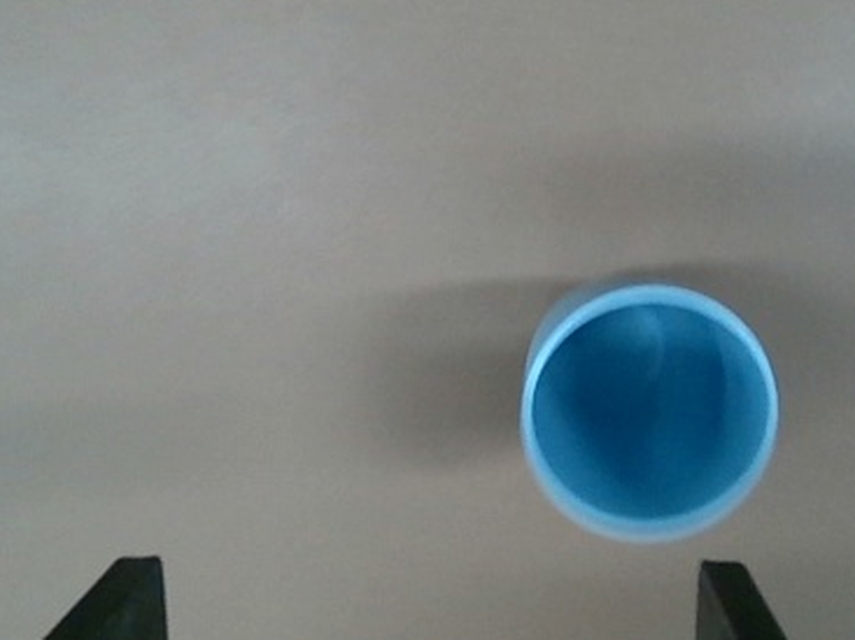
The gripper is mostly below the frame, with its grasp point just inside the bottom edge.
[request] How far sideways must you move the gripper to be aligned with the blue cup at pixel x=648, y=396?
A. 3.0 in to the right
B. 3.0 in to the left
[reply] A. 3.0 in to the right
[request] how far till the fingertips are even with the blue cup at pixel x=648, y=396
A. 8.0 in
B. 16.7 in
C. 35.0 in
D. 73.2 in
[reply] A. 8.0 in
